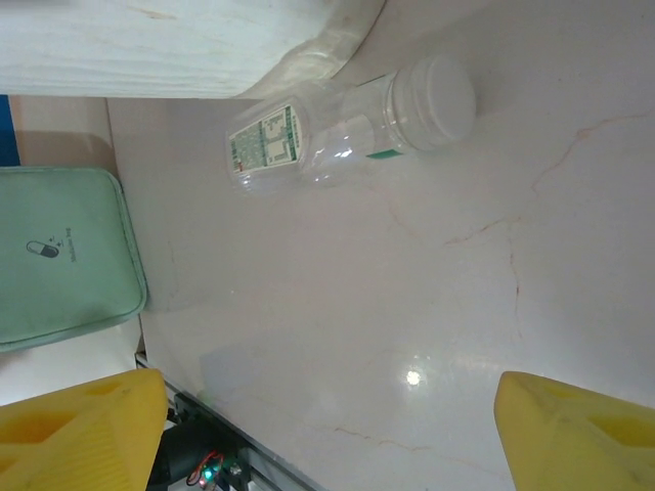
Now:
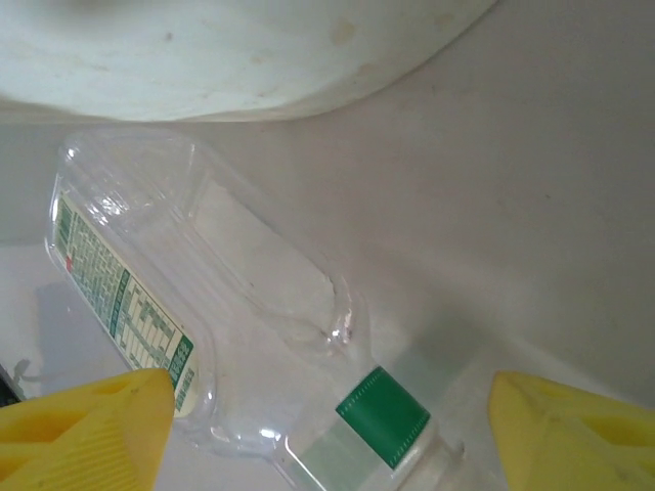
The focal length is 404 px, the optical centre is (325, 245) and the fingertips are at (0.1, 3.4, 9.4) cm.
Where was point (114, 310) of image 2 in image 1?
[262, 148]
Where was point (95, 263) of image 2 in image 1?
[249, 140]
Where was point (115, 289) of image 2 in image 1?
[259, 137]
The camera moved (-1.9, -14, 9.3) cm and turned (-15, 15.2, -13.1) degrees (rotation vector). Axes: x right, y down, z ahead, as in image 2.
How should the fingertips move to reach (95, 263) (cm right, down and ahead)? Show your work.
Same point in image 1: (249, 140)
Lens distortion: small
Without the rotation = (249, 140) rotated by (15, -15.2, 13.1) degrees = (158, -33)
Disparity in y = -33 - 263 = -296 px
Pixels from centre = -33 - 245 = -278 px
Depth = (focal length · move down - pixels from centre · move ahead) / disparity = (404 · (-14) - (-278) · 9.3) / (-296) = (-5656 - (-2585.4)) / (-296) = -3070.6 / (-296) = 10.4 cm
Right of the camera = (x - centre x) · depth / focal length = (95 - 325) · 10.4 / 404 = -5.9 cm
Down from the camera = (y - centre y) · depth / focal length = (263 - 245) · 10.4 / 404 = 0.5 cm
Offset = (right, down, depth) - fingertips = (-5.9, 0.5, 10.4) - (0.1, 3.4, 9.4) = (-6.0, -2.9, 1.0) cm
Is that point where the fingertips would close? no
